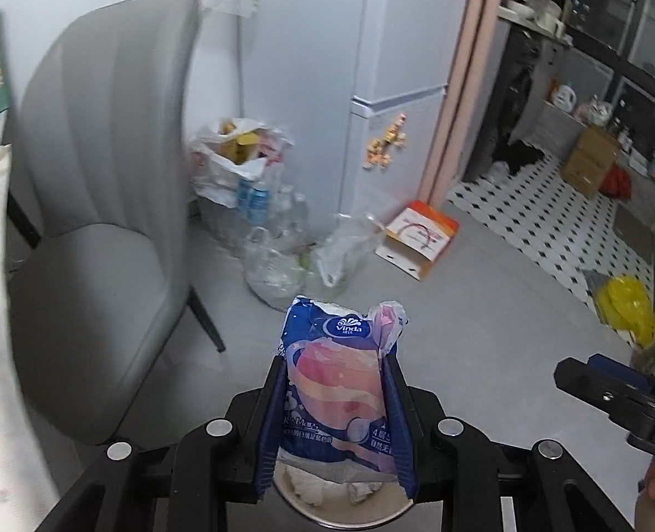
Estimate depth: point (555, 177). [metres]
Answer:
Approx. 1.867 metres
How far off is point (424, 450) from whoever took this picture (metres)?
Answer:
Approx. 0.068 metres
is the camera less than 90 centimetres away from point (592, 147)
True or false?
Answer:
False
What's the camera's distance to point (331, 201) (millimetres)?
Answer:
Approx. 1030 millimetres
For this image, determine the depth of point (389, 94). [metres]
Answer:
Approx. 0.770 metres
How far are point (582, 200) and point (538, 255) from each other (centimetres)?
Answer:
Approx. 91.0 centimetres
